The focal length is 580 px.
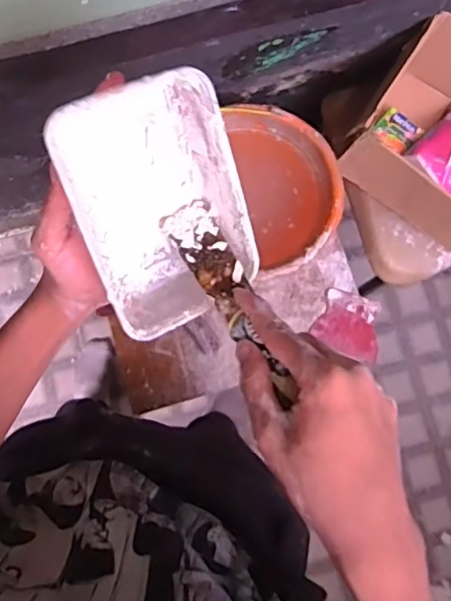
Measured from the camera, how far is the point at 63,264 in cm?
38.9

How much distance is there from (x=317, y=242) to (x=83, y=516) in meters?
0.588

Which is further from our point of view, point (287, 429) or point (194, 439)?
point (194, 439)

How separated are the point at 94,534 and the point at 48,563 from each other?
36 mm

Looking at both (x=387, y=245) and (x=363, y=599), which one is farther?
(x=387, y=245)

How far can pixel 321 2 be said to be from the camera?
2.219ft

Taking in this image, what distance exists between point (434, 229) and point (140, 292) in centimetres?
67.2

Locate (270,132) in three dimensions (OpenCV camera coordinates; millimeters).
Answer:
(74, -282, 945)

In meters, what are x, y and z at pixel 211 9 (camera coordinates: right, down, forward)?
(-0.014, -0.334, 0.622)

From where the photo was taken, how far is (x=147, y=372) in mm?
1073

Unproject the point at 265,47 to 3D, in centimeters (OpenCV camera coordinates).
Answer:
(6.1, -37.7, 82.4)

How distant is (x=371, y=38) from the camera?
2.988 ft

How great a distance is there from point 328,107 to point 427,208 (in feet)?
0.949

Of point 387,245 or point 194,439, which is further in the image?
point 387,245

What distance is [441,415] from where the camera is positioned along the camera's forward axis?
1.588 m

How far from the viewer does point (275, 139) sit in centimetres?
95.2

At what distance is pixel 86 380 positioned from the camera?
4.856 feet

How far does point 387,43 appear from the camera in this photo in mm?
950

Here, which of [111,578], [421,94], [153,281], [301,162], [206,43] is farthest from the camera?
[421,94]

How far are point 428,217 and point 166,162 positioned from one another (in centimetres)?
65.9

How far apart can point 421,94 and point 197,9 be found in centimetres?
58.7

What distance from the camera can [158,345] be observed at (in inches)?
42.34

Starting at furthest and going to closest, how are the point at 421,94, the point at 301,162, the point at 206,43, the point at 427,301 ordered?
the point at 427,301 > the point at 421,94 > the point at 301,162 > the point at 206,43
